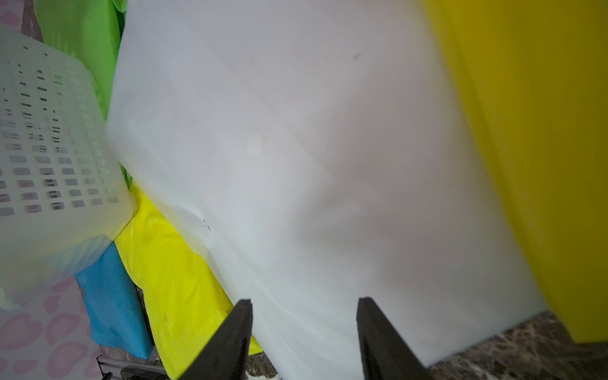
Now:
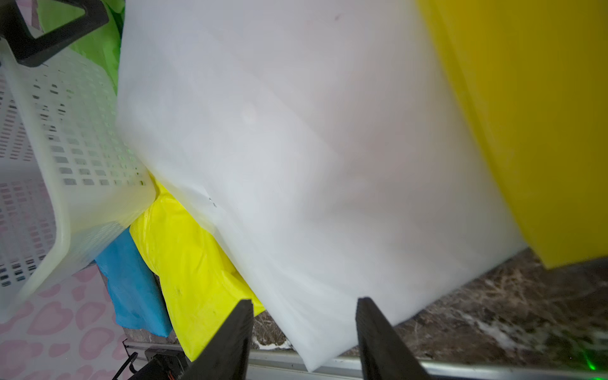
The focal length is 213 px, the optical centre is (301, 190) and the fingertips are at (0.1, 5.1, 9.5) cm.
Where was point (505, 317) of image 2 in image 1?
[516, 372]
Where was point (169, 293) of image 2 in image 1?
[154, 316]
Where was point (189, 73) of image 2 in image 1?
[192, 96]
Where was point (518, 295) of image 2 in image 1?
[531, 351]
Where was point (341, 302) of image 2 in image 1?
[341, 344]
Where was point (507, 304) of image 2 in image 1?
[518, 359]
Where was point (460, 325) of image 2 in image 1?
[468, 375]
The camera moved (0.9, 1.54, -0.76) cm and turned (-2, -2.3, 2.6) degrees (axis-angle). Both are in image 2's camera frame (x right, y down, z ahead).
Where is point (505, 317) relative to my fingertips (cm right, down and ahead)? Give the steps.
Same point in image 1: (516, 372)
Lens distortion: small
Corrected for the turn = (516, 372) rotated by (2, 2.3, -2.6) degrees = (536, 357)
Parallax in y = 357 − 317 = 40 px
Pixels from centre = 357 − 190 = 167 px
Depth = (focal length × move down − pixels from centre × move ahead) ÷ parallax = (213 × 1.54 − 167 × (-0.76)) ÷ 40 = (328.02 − (-126.92)) ÷ 40 = 454.94 ÷ 40 = 11.4 cm
Right of the camera ≈ 11.0 cm
Down from the camera ≈ 6.3 cm
Offset = (right, down, depth) − fingertips = (11.0, 6.3, 11.4) − (0.1, 5.1, 9.5) = (10.9, 1.2, 1.9) cm
If I closed now, would that point be between the fingertips? no
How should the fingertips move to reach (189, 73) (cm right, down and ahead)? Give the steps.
Same point in image 1: (192, 96)
Lens distortion: small, but non-square pixels can throw off triangulation
Estimated depth ≈ 13.9 cm
Right of the camera ≈ -7.3 cm
Down from the camera ≈ -7.1 cm
Offset = (right, down, depth) − fingertips = (-7.3, -7.1, 13.9) − (0.1, 5.1, 9.5) = (-7.4, -12.2, 4.4) cm
If I closed now, would that point be between the fingertips? no
